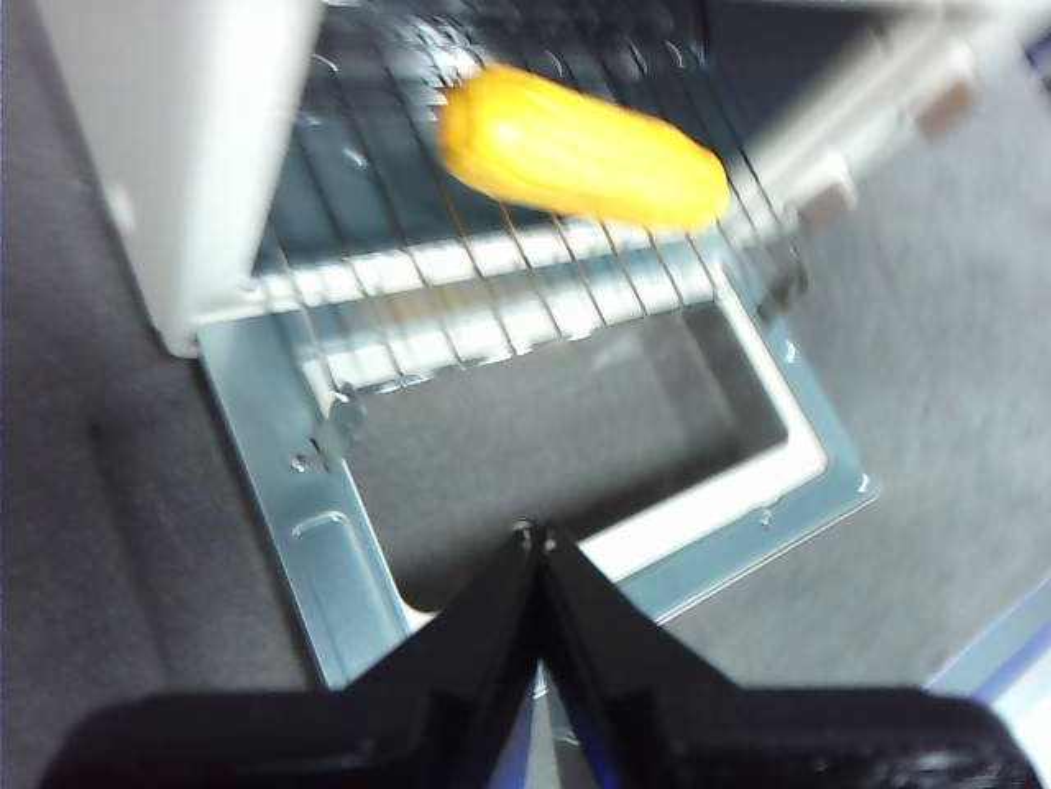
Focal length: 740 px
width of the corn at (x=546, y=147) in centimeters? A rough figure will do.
~4 cm.
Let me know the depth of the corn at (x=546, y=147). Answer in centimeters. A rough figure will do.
~26 cm.
